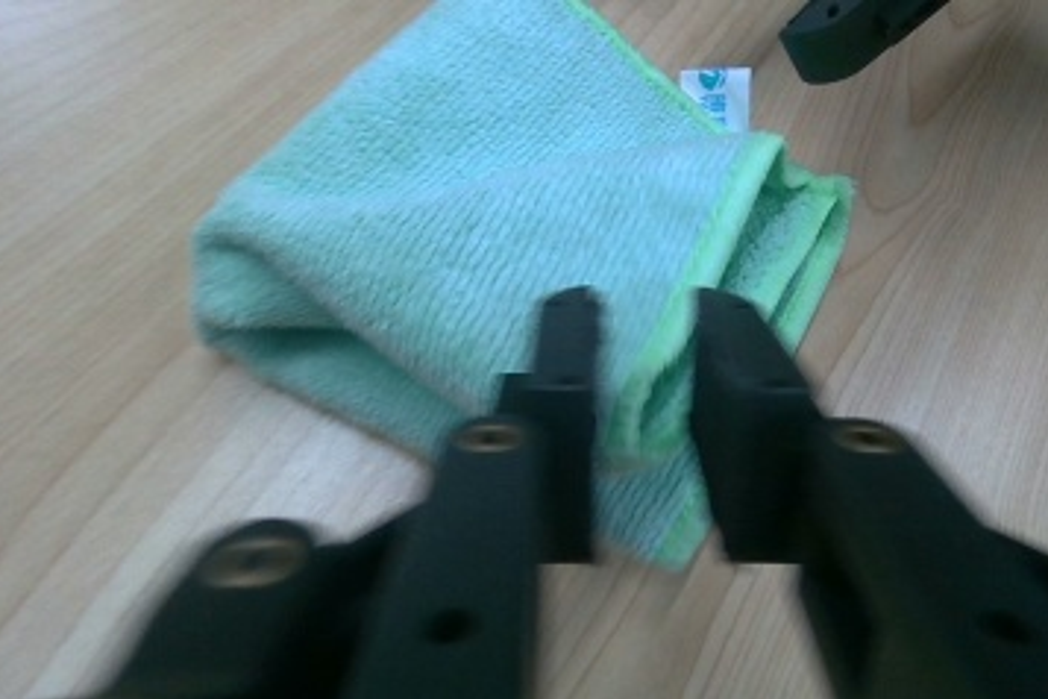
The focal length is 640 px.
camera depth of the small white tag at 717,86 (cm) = 17.9
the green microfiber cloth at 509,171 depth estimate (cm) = 14.1
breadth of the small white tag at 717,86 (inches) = 0.6
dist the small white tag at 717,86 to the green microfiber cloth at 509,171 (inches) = 2.9
